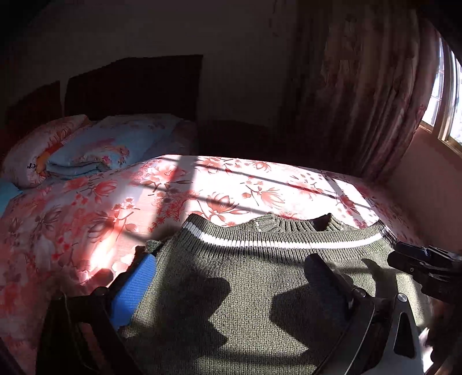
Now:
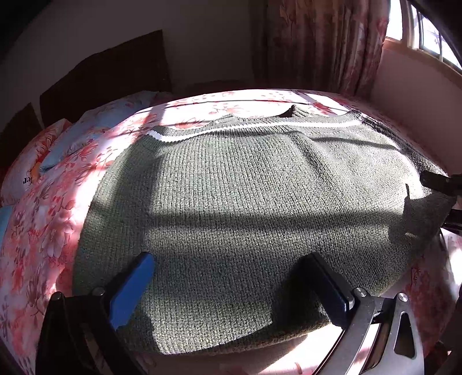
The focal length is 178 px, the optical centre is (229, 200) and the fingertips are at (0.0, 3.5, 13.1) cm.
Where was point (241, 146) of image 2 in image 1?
[284, 280]
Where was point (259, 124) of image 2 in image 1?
[300, 244]
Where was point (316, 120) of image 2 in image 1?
[347, 236]
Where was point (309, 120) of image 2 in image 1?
[341, 237]
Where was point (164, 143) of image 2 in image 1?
[203, 244]
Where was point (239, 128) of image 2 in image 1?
[282, 247]
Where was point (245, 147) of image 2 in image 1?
[288, 283]
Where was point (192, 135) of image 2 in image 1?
[234, 243]
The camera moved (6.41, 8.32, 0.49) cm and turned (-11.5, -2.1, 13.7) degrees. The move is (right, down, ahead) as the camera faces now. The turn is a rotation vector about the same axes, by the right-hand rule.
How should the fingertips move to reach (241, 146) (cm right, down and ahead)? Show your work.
Match in image 1: (284, 280)
Lens distortion: too large to triangulate
Estimated depth ≈ 16.2 cm
Right of the camera ≈ 1.1 cm
Down from the camera ≈ -5.1 cm
From the fingertips = (right, down, depth) - fingertips = (1.1, -5.1, 16.2) - (0.0, 3.5, 13.1) = (1.1, -8.6, 3.1) cm
Between the fingers? no
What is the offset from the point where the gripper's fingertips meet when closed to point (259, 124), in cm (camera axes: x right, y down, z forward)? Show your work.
Match in image 1: (300, 244)
Lens distortion: too large to triangulate
Estimated depth ≈ 20.1 cm
Right of the camera ≈ 3.7 cm
Down from the camera ≈ -9.3 cm
From the fingertips = (right, down, depth) - fingertips = (3.7, -9.3, 20.1) - (0.0, 3.5, 13.1) = (3.7, -12.8, 7.0) cm
Between the fingers? no
